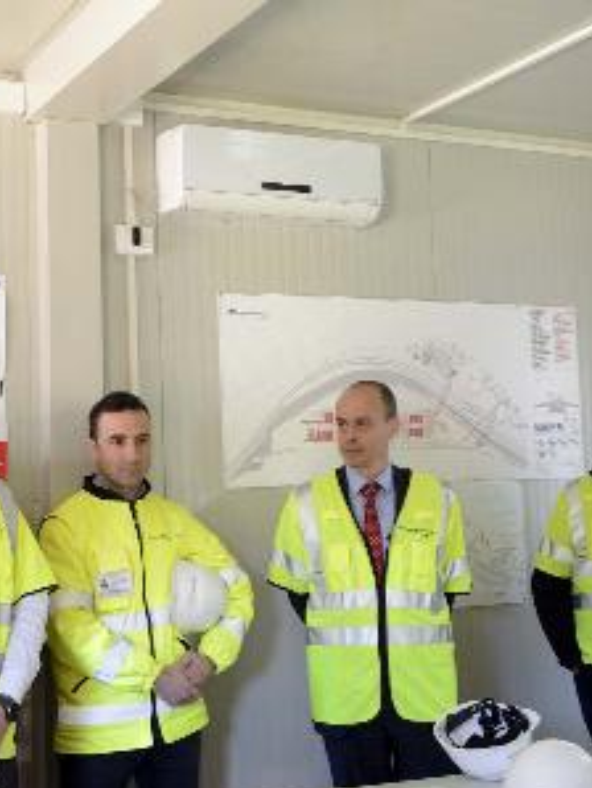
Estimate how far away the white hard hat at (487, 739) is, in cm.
307.0
